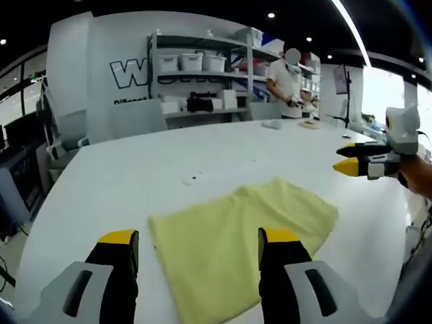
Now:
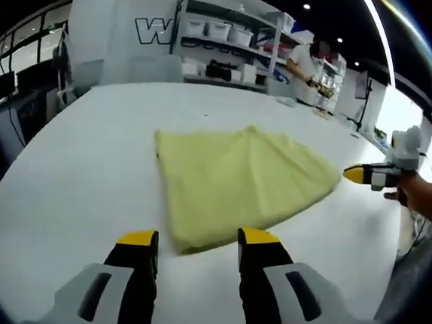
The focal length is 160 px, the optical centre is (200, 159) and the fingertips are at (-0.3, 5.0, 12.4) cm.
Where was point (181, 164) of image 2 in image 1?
[180, 255]
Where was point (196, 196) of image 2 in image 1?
[198, 290]
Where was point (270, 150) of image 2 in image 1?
[264, 214]
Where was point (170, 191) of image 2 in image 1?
[174, 289]
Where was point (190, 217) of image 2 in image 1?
[195, 311]
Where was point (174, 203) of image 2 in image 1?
[180, 300]
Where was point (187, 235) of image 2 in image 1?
out of view
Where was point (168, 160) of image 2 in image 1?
[167, 254]
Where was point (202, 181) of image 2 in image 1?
[201, 272]
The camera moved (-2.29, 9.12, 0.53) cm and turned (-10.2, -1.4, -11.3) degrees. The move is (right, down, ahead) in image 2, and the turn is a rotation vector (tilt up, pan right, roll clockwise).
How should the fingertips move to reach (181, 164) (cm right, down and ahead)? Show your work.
Match in image 1: (180, 255)
Lens distortion: too large to triangulate
Depth ~ 22.3 cm
Right of the camera = (x - centre x) * depth / focal length = (181 - 200) * 22.3 / 160 = -2.6 cm
Down from the camera = (y - centre y) * depth / focal length = (164 - 159) * 22.3 / 160 = 0.7 cm
Offset = (right, down, depth) - fingertips = (-2.6, 0.7, 22.3) - (-0.3, 5.0, 12.4) = (-2.3, -4.3, 9.9) cm
Is that point where the fingertips would close? no
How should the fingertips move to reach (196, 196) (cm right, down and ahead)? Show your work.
Match in image 1: (198, 290)
Lens distortion: too large to triangulate
Depth ~ 17.4 cm
Right of the camera = (x - centre x) * depth / focal length = (196 - 200) * 17.4 / 160 = -0.4 cm
Down from the camera = (y - centre y) * depth / focal length = (196 - 159) * 17.4 / 160 = 4.0 cm
Offset = (right, down, depth) - fingertips = (-0.4, 4.0, 17.4) - (-0.3, 5.0, 12.4) = (-0.1, -1.0, 5.0) cm
Is that point where the fingertips would close? no
